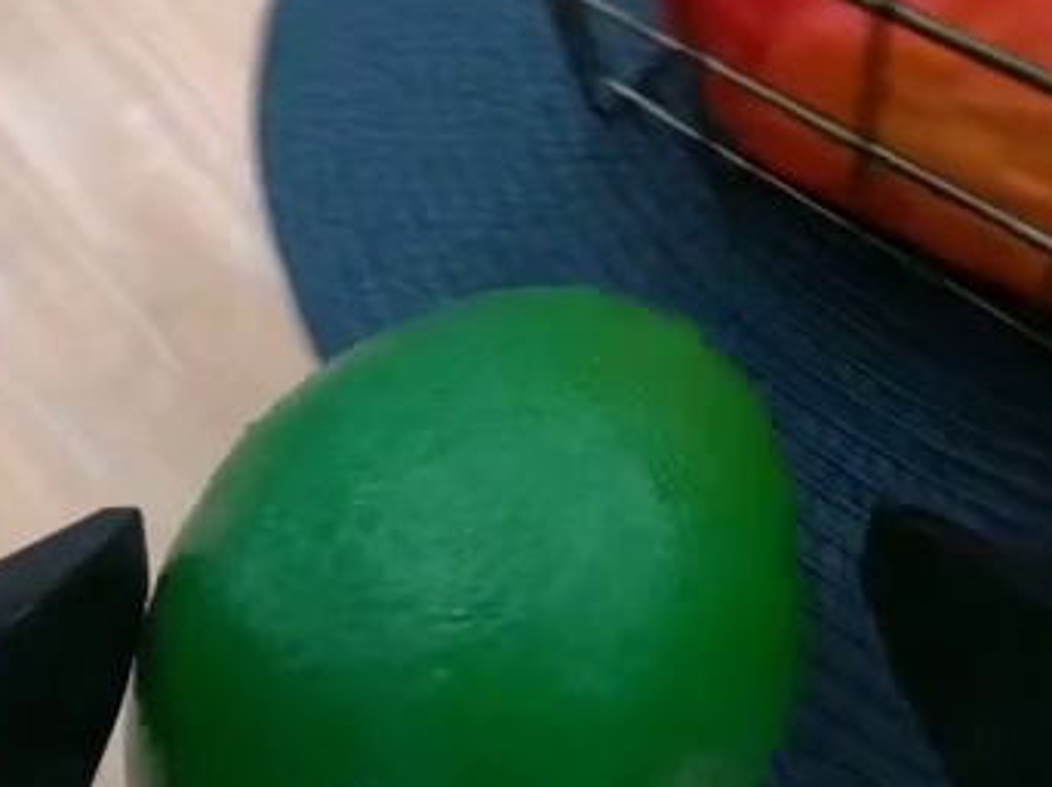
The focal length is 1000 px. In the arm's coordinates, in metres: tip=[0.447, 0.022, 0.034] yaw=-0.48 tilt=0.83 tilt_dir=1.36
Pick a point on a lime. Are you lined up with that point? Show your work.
Lime: pixel (478, 597)
Going straight down, the gripper lands at: (503, 543)
Error right in the picture ~ 0.002 m
Error up in the picture ~ -0.012 m
Picture right, in the arm's axes = (cos(yaw), sin(yaw)) = (cos(-0.48), sin(-0.48)) = (0.887, -0.462)
Picture up, in the arm's axes = (-sin(yaw), cos(yaw)) = (0.462, 0.887)
Move = error right * picture right + error up * picture up = 0.002 * (0.887, -0.462) + (-0.012) * (0.462, 0.887) = (-0.004, -0.012) m
New position = tip + move = (0.447, 0.022) + (-0.004, -0.012) = (0.443, 0.010) m
Length of the move = sqrt((-0.004)**2 + (-0.012)**2) = 0.013 m
Lined up (within 0.02 m)? 0.013 < 0.02, so yes
